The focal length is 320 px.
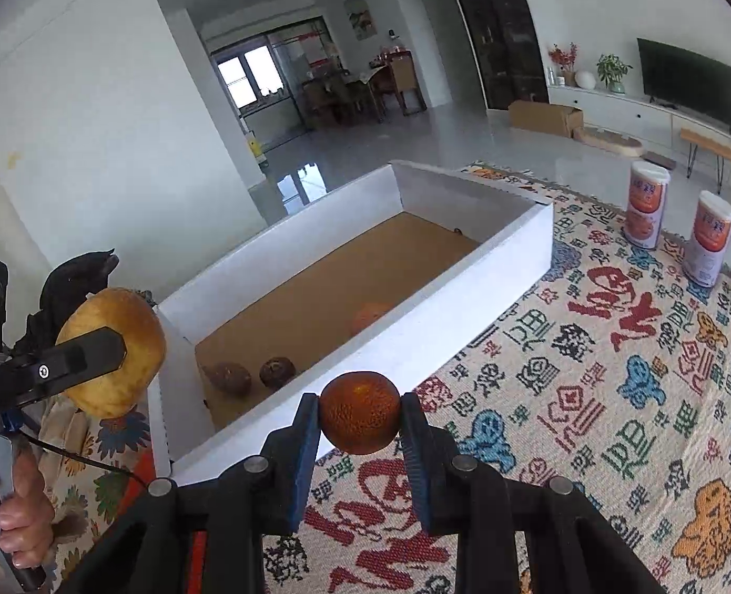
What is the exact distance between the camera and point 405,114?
149.94 inches

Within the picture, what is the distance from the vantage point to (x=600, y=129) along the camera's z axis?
6.229 feet

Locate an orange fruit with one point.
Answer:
(371, 315)

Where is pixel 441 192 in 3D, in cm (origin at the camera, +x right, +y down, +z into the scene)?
(11.6, -16.2, 47.0)

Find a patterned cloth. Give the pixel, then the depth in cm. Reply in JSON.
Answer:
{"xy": [589, 404], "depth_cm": 23.9}

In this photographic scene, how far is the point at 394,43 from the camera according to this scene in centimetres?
338.1

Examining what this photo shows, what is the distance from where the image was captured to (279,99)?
459.4 centimetres

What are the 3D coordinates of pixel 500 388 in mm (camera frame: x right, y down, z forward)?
(132, 87, 286)

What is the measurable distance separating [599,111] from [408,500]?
118.50 inches

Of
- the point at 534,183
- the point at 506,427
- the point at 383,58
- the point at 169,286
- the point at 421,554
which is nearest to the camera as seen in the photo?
the point at 421,554

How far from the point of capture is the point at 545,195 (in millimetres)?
514

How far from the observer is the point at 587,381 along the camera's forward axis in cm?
25.6

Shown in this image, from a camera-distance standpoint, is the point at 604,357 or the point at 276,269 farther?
the point at 276,269

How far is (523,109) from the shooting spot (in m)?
2.242

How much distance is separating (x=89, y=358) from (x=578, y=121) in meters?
3.027

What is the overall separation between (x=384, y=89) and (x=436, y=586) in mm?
4535

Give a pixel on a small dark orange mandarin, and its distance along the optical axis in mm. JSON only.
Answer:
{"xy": [358, 412], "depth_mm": 104}

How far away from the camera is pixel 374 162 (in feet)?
8.561

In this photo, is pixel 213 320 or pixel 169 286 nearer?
pixel 213 320

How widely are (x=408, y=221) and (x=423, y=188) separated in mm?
75
